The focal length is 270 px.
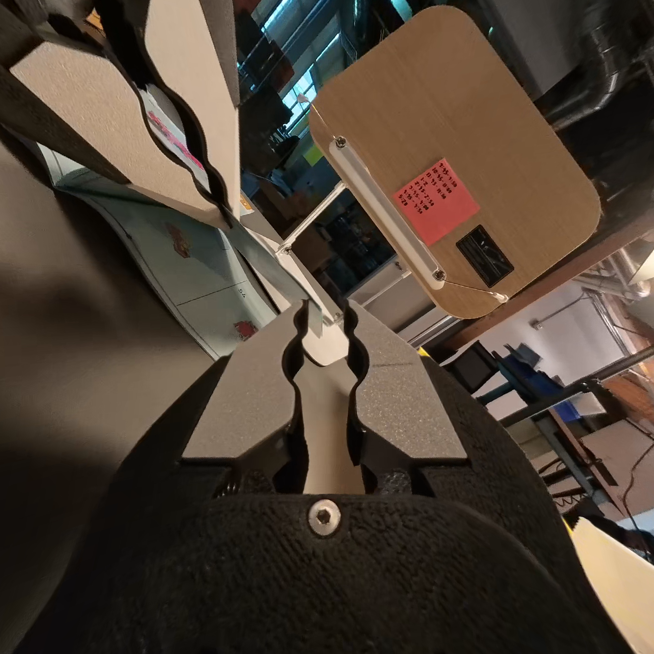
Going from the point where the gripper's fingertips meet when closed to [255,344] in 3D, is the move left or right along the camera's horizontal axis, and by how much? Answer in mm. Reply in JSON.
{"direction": "left", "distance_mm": 26}

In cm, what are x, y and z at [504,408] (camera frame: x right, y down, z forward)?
(321.8, 147.8, 497.1)

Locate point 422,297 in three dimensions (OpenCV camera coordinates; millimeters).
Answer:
(1415, -436, 4063)

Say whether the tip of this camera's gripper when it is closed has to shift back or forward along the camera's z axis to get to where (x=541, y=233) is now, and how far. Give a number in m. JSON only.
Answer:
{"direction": "forward", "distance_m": 0.183}

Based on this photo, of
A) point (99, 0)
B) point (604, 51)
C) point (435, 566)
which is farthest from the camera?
point (604, 51)

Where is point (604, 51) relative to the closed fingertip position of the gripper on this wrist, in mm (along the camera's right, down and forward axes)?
(1811, -1784, 1640)

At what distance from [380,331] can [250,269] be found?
0.255m

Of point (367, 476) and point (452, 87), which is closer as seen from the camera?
point (367, 476)

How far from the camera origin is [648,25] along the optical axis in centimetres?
175.7

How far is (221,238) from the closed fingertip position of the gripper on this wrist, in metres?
0.198

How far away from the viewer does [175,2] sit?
0.090 meters

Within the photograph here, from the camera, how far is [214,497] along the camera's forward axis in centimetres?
5.7

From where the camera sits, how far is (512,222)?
13.23 inches

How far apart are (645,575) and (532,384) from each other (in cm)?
211.1

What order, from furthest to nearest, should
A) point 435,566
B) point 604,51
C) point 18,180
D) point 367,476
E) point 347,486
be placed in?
point 604,51 > point 367,476 > point 347,486 > point 18,180 > point 435,566

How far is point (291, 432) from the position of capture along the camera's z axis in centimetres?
7.1

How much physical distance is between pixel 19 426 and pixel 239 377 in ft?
0.267

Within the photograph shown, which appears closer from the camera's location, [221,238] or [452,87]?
[221,238]

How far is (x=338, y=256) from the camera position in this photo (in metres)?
4.273

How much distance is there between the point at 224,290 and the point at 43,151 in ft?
0.439

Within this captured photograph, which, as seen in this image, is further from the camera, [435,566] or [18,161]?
[18,161]

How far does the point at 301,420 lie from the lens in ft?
0.701

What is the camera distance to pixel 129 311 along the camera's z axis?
15.8 cm

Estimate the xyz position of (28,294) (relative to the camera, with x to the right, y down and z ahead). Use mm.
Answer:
(-132, -14, 121)

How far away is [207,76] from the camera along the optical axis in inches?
4.27

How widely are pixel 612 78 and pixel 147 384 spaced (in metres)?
3.135

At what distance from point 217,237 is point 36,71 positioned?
0.693 feet
